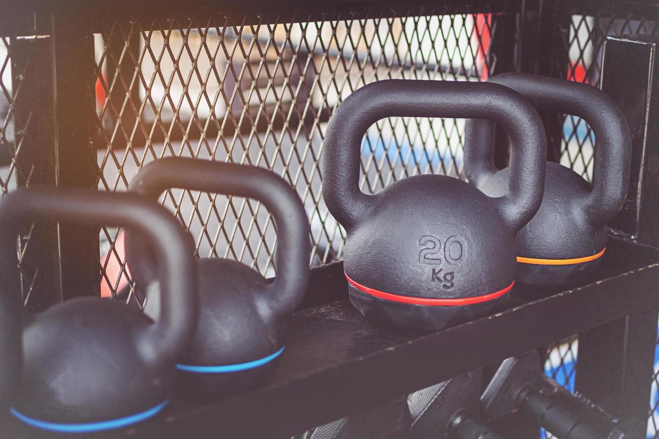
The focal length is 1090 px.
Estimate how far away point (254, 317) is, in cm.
105.7
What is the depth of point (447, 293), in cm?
113.3
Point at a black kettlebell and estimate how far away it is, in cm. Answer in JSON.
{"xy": [430, 214], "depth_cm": 113.0}
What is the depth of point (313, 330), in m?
1.223
